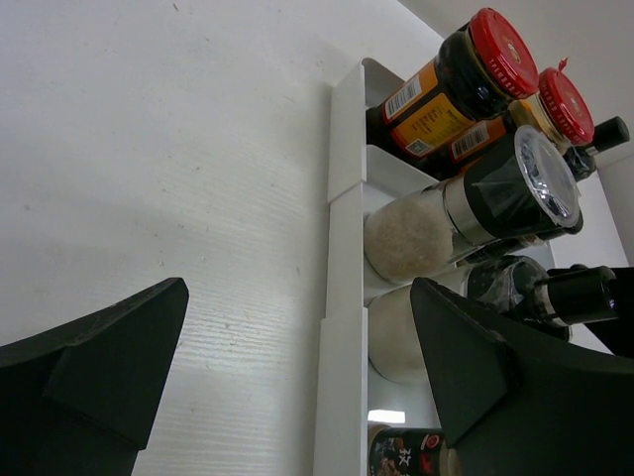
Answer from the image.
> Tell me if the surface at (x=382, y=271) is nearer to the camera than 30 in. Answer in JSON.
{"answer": true}
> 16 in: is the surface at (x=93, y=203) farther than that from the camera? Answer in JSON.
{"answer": false}
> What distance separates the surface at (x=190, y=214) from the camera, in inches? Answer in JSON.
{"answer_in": 9.2}
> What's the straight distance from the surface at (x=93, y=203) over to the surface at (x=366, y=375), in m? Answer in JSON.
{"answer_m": 0.173}
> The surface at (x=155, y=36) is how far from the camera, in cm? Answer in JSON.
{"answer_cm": 26.4}
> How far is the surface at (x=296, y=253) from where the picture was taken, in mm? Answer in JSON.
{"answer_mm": 268}
